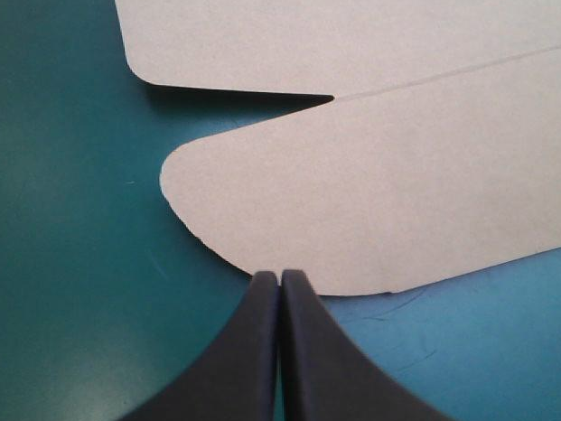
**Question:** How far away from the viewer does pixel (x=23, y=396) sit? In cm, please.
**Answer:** 20 cm

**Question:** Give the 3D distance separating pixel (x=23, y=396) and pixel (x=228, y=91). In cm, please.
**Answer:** 17 cm

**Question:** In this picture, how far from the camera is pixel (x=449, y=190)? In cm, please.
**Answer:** 22 cm

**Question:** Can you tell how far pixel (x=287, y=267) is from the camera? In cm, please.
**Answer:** 21 cm

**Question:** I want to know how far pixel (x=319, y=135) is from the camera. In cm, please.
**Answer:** 23 cm

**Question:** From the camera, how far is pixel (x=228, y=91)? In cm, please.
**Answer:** 24 cm

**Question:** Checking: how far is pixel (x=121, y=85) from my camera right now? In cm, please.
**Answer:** 24 cm

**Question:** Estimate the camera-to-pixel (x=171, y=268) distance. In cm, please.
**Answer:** 21 cm

